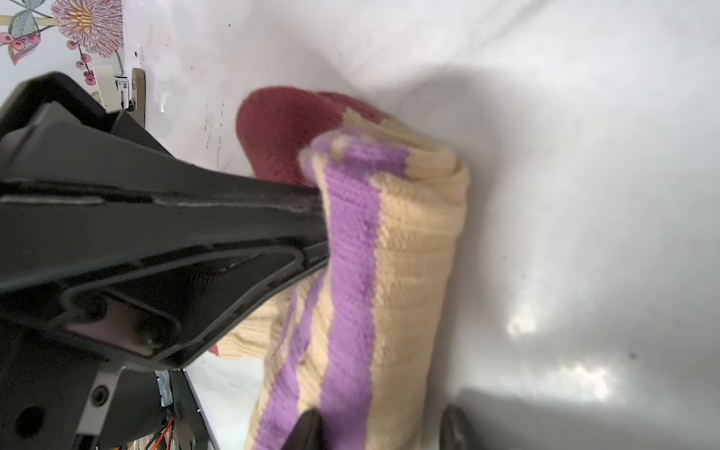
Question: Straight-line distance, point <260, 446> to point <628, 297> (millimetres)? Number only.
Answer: 101

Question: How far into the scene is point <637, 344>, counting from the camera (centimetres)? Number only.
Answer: 6.2

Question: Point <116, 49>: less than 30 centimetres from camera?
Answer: Nope.

